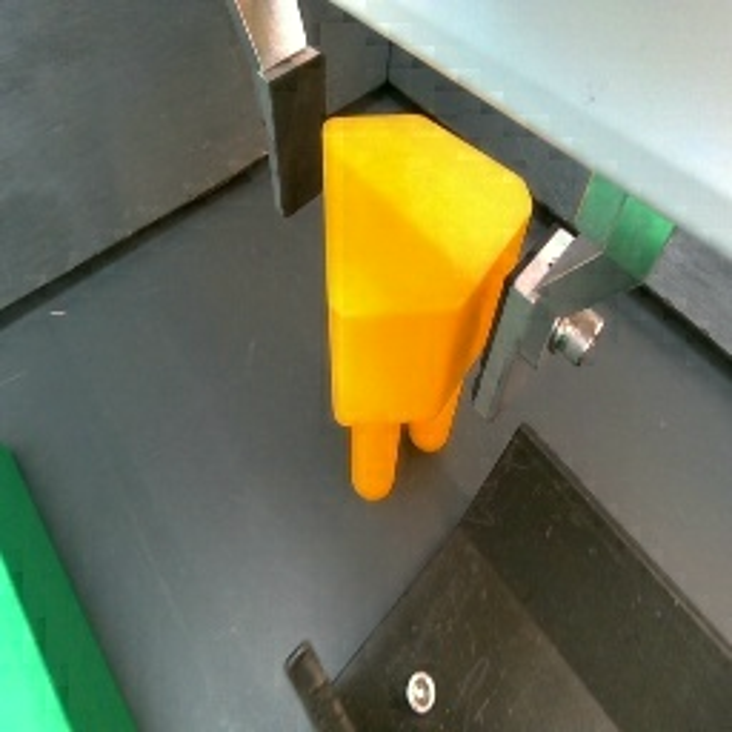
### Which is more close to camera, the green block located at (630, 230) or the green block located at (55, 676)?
Should be the green block located at (630, 230).

